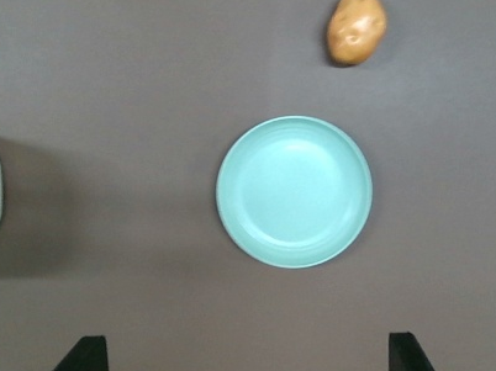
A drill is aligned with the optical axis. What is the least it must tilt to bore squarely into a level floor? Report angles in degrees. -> 8
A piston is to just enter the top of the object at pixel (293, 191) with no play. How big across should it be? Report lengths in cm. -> 18.6
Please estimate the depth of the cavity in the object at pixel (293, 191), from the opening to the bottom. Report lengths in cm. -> 1.6
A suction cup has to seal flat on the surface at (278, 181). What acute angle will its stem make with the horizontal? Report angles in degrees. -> 89
